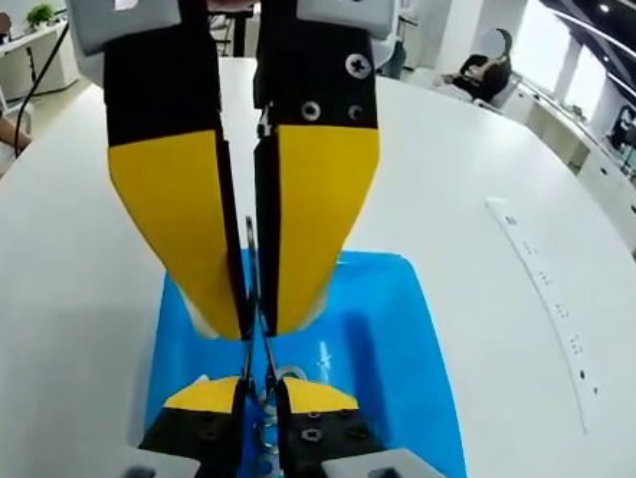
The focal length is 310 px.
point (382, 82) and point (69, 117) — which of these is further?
point (382, 82)

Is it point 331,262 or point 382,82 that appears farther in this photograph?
point 382,82

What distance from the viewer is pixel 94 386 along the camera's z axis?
0.115 metres

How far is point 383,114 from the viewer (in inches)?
17.54

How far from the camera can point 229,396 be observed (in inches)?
3.33

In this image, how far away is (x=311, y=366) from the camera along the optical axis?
0.157 meters

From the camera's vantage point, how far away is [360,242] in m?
0.236

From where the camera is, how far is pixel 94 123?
0.290m

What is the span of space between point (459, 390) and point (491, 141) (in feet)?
1.699

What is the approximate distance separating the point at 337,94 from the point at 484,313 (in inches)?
8.83

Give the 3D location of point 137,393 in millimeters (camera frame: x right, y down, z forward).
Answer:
(-90, 82, 122)

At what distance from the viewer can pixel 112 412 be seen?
0.362 feet

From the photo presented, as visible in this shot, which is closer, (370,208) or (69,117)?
(370,208)

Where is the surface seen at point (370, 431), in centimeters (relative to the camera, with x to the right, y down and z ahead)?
(1.7, 5.2, 7.1)

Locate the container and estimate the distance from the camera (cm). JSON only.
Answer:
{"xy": [392, 352], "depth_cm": 15.2}

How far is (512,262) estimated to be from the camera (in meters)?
0.269

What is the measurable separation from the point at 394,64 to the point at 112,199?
2632 mm

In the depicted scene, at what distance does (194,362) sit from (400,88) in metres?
0.656
